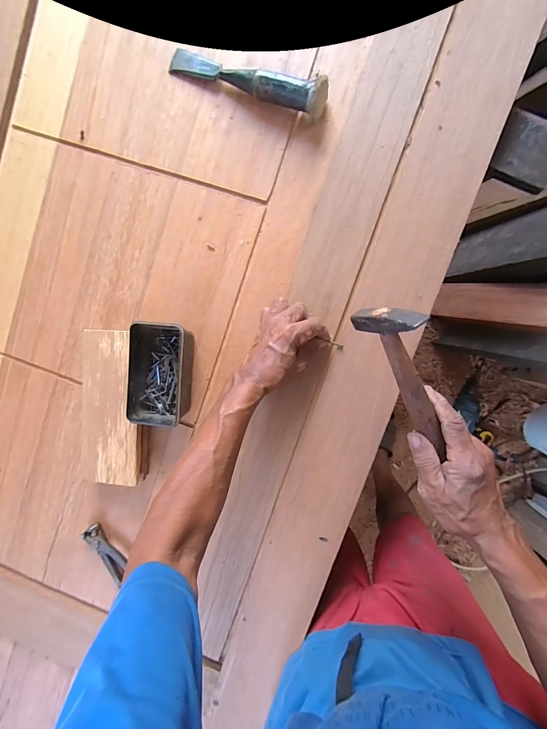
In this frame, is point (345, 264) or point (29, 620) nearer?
point (345, 264)

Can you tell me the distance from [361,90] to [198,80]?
232 mm

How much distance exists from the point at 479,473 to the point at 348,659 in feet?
1.042

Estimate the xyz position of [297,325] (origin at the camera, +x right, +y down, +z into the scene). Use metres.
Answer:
(0.031, -0.050, 0.404)

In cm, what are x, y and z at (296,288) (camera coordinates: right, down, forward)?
(3.4, -11.1, 46.2)

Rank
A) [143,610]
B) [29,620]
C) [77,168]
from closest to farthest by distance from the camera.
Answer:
[143,610] → [77,168] → [29,620]

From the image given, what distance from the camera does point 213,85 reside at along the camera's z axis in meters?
0.452

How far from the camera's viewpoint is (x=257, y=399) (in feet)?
1.300

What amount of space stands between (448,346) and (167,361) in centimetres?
90.7

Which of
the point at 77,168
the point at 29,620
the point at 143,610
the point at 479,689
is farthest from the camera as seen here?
the point at 29,620

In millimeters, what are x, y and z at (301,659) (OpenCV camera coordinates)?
(41, 434, 465)

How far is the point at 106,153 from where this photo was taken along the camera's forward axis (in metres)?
0.478

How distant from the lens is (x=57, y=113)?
48.8 centimetres

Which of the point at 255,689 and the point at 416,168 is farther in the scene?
the point at 255,689

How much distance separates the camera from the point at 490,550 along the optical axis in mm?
313

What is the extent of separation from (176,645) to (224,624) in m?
0.330

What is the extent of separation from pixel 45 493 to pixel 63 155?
21.46 inches

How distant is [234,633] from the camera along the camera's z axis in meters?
0.505

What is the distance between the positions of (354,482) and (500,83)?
0.565 m

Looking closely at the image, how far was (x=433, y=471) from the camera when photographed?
336mm

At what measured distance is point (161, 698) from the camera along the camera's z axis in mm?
213

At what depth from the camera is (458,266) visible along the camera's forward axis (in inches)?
36.23

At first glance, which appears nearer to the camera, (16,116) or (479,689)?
(479,689)
